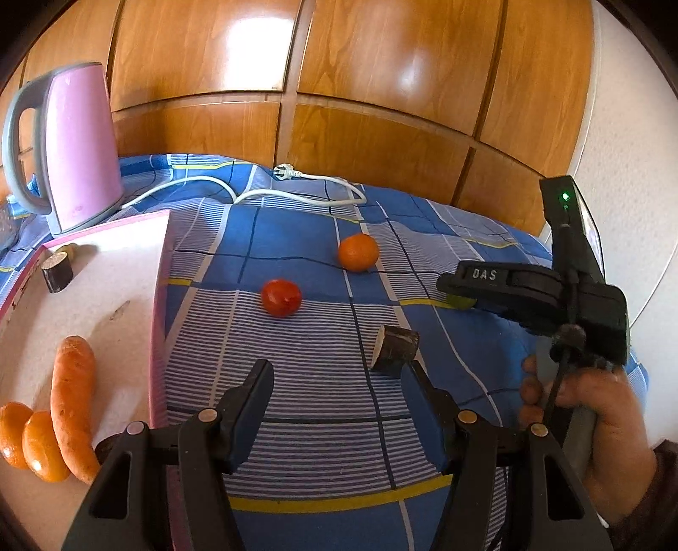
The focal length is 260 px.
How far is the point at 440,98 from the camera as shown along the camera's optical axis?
1.202 feet

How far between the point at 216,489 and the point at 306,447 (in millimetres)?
81

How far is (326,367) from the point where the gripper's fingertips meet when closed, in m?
0.034

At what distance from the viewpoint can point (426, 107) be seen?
1.248ft

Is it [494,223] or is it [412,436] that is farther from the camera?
[494,223]

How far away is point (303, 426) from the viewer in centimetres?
12.6

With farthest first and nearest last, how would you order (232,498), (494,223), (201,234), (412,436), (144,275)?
(494,223)
(201,234)
(144,275)
(412,436)
(232,498)

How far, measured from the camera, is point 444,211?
45.8cm

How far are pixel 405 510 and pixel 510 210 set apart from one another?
710 millimetres

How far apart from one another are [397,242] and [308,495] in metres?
0.287

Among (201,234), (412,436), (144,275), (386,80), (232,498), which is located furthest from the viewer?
(386,80)

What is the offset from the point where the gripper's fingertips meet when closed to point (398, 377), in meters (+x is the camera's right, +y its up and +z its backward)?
(0.040, -0.018, -0.029)

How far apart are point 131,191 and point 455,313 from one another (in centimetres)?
50.5

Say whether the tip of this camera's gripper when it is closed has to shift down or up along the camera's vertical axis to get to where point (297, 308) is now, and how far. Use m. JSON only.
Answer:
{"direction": "up", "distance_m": 0.025}

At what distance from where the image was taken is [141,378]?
0.117m

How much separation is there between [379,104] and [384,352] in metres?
0.441

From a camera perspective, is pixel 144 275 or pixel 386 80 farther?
pixel 386 80

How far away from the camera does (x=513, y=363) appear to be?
189 millimetres

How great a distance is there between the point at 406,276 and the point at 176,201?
30.7 centimetres

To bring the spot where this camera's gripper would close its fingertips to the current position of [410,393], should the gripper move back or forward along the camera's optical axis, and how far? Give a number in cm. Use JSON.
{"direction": "back", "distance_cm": 3.1}

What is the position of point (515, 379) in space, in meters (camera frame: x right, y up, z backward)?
(0.151, -0.071, -0.173)

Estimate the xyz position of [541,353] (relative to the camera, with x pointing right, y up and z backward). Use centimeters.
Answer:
(12.9, -3.7, -12.4)

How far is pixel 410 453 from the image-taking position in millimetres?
120

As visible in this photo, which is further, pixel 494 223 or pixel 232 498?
pixel 494 223

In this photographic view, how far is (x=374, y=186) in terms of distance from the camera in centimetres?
45.8

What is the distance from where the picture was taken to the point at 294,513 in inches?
3.45

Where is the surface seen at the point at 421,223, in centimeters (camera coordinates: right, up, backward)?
(13.2, 11.2, -38.1)
